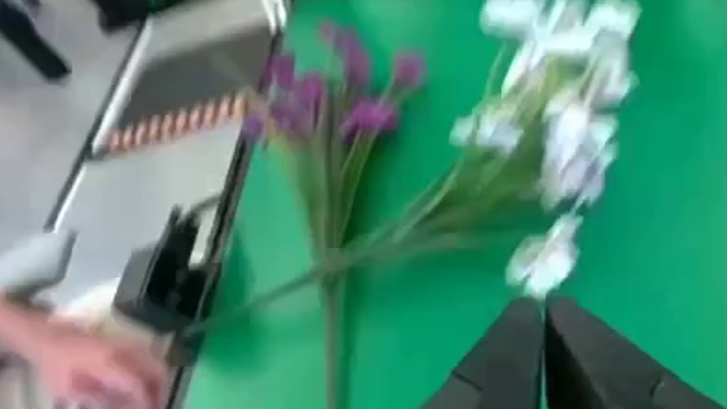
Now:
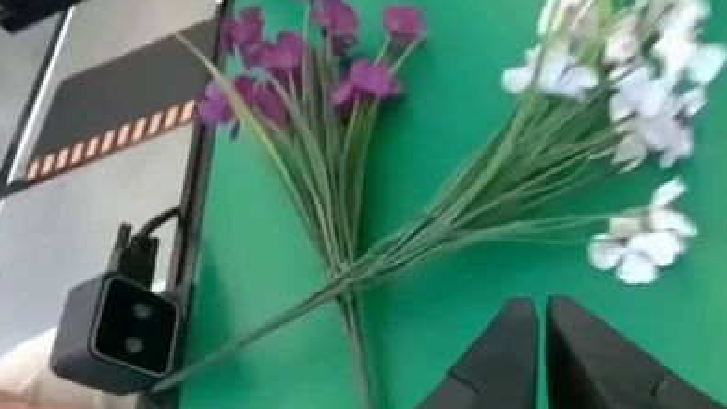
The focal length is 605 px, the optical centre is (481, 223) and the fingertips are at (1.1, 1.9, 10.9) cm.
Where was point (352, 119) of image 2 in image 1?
[354, 144]
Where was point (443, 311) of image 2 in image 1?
[399, 298]
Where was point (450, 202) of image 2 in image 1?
[411, 217]
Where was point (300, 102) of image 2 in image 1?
[316, 127]
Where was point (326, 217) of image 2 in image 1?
[323, 218]
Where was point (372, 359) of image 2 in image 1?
[342, 329]
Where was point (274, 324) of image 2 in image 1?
[275, 295]
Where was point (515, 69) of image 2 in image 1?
[465, 120]
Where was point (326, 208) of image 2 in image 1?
[324, 211]
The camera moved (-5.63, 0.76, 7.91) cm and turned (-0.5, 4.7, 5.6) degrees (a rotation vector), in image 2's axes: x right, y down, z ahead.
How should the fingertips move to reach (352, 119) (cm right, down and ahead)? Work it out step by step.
Match in image 1: (354, 144)
Lens distortion: small
Corrected for the turn = (354, 144) rotated by (0.5, -4.7, -5.6) degrees = (293, 152)
Disparity in x = 293 − 352 = -59 px
Pixels from centre = 293 − 481 = -188 px
Depth = (focal length × move right − pixels from centre × move ahead) ÷ disparity = (605 × (-5.63) − (-188) × 7.91) ÷ (-59) = (-3406.15 − (-1487.08)) ÷ (-59) = -1919.07 ÷ (-59) = 32.5 cm
Right of the camera = (x − centre x) × depth ÷ focal length = (352 − 481) × 32.5 ÷ 605 = -6.9 cm
Down from the camera = (y − centre y) × depth ÷ focal length = (119 − 223) × 32.5 ÷ 605 = -5.6 cm
Offset = (right, down, depth) − fingertips = (-6.9, -5.6, 32.5) − (1.1, 1.9, 10.9) = (-8.0, -7.5, 21.6) cm
Between the fingers? no
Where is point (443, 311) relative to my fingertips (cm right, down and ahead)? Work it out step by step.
Match in image 1: (399, 298)
Lens distortion: small
Corrected for the turn = (399, 298) rotated by (0.5, -4.7, -5.6) degrees = (356, 304)
Disparity in x = 356 − 443 = -87 px
Pixels from centre = 356 − 481 = -125 px
Depth = (focal length × move right − pixels from centre × move ahead) ÷ disparity = (605 × (-5.63) − (-125) × 7.91) ÷ (-87) = (-3406.15 − (-988.75)) ÷ (-87) = -2417.4 ÷ (-87) = 27.8 cm
Right of the camera = (x − centre x) × depth ÷ focal length = (443 − 481) × 27.8 ÷ 605 = -1.7 cm
Down from the camera = (y − centre y) × depth ÷ focal length = (311 − 223) × 27.8 ÷ 605 = 4.0 cm
Offset = (right, down, depth) − fingertips = (-1.7, 4.0, 27.8) − (1.1, 1.9, 10.9) = (-2.8, 2.1, 16.9) cm
Between the fingers? no
